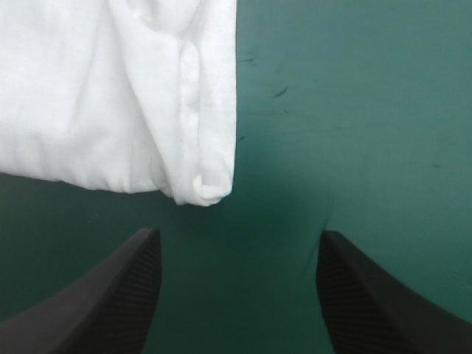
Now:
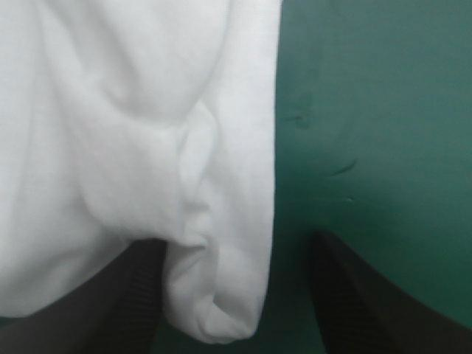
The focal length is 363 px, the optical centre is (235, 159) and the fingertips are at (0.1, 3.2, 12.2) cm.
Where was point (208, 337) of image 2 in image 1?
[205, 201]
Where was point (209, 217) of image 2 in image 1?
[197, 117]
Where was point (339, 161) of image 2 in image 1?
[277, 87]
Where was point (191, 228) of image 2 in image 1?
[186, 119]
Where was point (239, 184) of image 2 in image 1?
[214, 96]
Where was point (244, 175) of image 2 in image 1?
[217, 90]
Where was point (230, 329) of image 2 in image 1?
[216, 193]
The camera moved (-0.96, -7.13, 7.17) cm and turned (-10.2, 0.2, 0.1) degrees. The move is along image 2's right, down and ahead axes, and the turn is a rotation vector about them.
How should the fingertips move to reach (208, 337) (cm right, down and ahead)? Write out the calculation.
Same point in image 1: (205, 201)
Lens distortion: small
Without the rotation = (205, 201) rotated by (10.2, -0.2, -0.1) degrees = (204, 136)
Disparity in y = 136 - 337 = -201 px
Pixels from centre = 136 - 159 = -23 px
Depth = (focal length * move down - pixels from centre * move ahead) / disparity = (363 * (-7.13) - (-23) * 7.17) / (-201) = (-2588.19 - (-164.91)) / (-201) = -2423.28 / (-201) = 12.1 cm
Right of the camera = (x - centre x) * depth / focal length = (208 - 235) * 12.1 / 363 = -0.9 cm
Down from the camera = (y - centre y) * depth / focal length = (337 - 159) * 12.1 / 363 = 5.9 cm
Offset = (right, down, depth) - fingertips = (-0.9, 5.9, 12.1) - (0.1, 3.2, 12.2) = (-1.0, 2.7, -0.1) cm
Between the fingers? no
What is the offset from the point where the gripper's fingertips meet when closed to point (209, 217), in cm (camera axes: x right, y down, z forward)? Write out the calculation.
Same point in image 1: (197, 117)
Lens distortion: small
Without the rotation = (197, 117) rotated by (10.2, -0.2, -0.1) degrees = (194, 49)
Disparity in y = 49 - 217 = -168 px
Pixels from centre = 49 - 159 = -110 px
Depth = (focal length * move down - pixels from centre * move ahead) / disparity = (363 * (-7.13) - (-110) * 7.17) / (-168) = (-2588.19 - (-788.7)) / (-168) = -1799.49 / (-168) = 10.7 cm
Right of the camera = (x - centre x) * depth / focal length = (209 - 235) * 10.7 / 363 = -0.8 cm
Down from the camera = (y - centre y) * depth / focal length = (217 - 159) * 10.7 / 363 = 1.7 cm
Offset = (right, down, depth) - fingertips = (-0.8, 1.7, 10.7) - (0.1, 3.2, 12.2) = (-0.9, -1.5, -1.5) cm
Between the fingers? no
